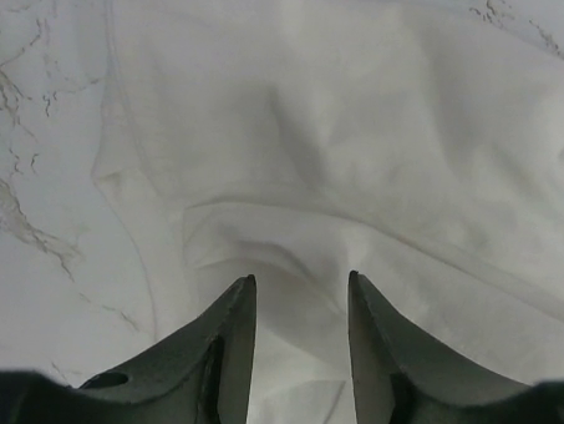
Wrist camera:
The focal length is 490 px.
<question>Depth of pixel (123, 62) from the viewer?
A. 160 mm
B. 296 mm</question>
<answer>A</answer>
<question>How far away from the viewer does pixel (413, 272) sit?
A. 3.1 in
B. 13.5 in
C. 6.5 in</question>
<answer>C</answer>
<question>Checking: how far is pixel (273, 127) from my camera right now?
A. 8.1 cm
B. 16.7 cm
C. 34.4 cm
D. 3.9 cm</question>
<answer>B</answer>
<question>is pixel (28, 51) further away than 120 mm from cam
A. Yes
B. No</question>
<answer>A</answer>
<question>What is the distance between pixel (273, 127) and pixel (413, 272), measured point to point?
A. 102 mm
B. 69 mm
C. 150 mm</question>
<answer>B</answer>
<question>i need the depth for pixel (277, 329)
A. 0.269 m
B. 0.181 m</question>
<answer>B</answer>
